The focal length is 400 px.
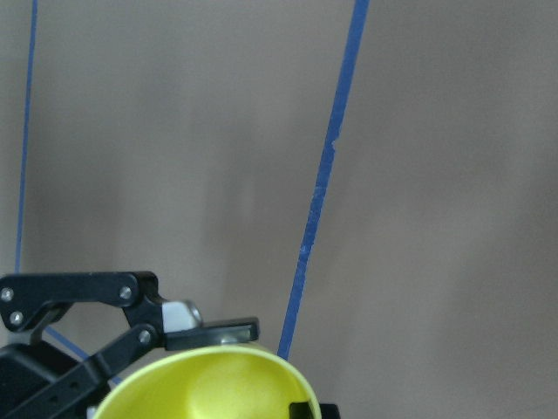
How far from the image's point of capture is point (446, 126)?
24.6cm

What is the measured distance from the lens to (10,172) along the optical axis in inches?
20.40

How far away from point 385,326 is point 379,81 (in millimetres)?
165

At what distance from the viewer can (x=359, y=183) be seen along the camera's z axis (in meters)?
0.278

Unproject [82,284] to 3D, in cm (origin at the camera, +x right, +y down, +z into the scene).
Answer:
(-8.2, 3.2, 16.7)

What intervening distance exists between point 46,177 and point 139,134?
17.1 cm

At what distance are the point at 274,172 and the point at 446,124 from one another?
128mm

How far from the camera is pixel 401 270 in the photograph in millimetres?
268

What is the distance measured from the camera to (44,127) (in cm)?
46.9

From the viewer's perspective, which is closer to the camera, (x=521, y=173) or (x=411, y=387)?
(x=521, y=173)

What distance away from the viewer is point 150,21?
1.208 ft

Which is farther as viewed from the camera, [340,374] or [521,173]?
[340,374]

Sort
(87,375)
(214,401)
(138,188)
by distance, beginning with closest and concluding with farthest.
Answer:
(87,375) < (214,401) < (138,188)

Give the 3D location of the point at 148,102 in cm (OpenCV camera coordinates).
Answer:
(-12.2, -9.9, 37.7)

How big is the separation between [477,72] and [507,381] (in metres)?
0.185

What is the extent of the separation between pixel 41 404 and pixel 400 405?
22.2 cm

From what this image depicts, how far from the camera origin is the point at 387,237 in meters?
0.271

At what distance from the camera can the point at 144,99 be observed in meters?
0.380

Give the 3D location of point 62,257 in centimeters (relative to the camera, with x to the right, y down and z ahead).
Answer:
(-25.5, 5.8, 47.3)

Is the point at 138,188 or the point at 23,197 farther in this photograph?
the point at 23,197

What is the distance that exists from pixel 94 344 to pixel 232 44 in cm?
35.9

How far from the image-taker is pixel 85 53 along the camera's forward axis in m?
0.419

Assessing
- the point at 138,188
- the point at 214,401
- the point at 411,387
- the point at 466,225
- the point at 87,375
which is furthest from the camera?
the point at 138,188
